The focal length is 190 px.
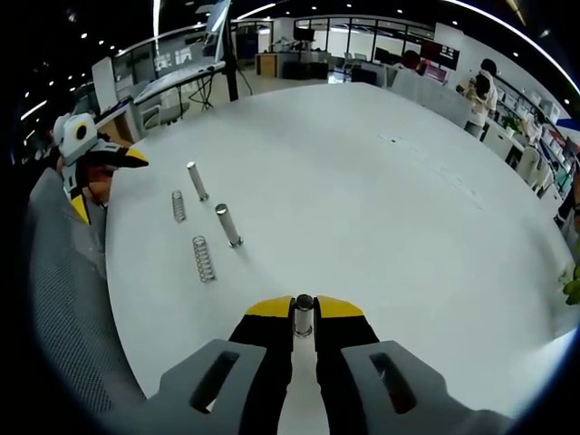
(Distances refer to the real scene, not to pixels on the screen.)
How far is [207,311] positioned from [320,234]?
0.146 m

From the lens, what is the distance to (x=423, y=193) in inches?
10.48

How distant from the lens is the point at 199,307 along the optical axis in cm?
15.4

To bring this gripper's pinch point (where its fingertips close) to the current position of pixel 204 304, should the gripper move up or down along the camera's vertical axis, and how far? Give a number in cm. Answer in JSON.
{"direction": "down", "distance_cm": 2.5}

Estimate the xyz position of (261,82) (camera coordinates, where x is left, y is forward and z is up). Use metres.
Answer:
(0.868, 3.797, 3.202)

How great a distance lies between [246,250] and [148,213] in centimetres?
18.1

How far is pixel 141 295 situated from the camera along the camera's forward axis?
0.496 feet

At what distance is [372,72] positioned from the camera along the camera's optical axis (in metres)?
3.432

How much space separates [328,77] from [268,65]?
164.5 cm

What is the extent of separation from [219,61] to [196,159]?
30.6cm

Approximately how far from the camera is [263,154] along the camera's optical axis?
12.50 inches

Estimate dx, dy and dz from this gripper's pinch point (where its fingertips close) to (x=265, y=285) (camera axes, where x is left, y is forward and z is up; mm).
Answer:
(34, 49, -5)

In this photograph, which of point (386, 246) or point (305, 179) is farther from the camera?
point (305, 179)

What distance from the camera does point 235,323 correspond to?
0.149 meters

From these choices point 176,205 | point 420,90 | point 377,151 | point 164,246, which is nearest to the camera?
point 164,246

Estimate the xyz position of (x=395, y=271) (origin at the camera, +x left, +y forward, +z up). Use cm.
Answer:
(-10.6, 18.3, -6.1)

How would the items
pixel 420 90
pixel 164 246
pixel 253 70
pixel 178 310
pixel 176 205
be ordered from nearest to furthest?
pixel 178 310
pixel 164 246
pixel 176 205
pixel 420 90
pixel 253 70

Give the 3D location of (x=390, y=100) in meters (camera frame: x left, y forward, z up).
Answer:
(-0.403, 0.658, 0.502)

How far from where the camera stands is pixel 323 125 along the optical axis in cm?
40.5

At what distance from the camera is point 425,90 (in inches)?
26.66

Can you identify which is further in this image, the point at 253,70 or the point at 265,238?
the point at 253,70

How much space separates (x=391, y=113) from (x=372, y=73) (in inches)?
176.86

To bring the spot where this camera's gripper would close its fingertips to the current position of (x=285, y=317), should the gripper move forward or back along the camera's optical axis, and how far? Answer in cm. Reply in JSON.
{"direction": "back", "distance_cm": 4.6}

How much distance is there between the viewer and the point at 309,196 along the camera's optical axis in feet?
0.829

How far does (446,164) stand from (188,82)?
2.204 ft

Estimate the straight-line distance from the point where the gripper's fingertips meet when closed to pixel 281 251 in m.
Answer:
0.080

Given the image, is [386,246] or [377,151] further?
[377,151]
